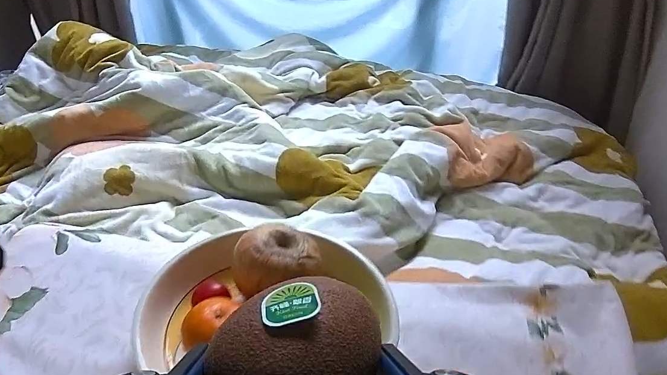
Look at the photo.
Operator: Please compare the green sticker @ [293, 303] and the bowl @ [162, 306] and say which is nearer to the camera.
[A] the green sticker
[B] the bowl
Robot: [A]
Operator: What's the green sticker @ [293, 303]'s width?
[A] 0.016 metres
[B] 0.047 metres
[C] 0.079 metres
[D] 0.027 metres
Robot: [A]
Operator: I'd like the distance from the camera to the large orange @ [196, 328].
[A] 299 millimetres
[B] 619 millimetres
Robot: [A]
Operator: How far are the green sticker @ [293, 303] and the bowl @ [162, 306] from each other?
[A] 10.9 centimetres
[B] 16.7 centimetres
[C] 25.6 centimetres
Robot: [C]
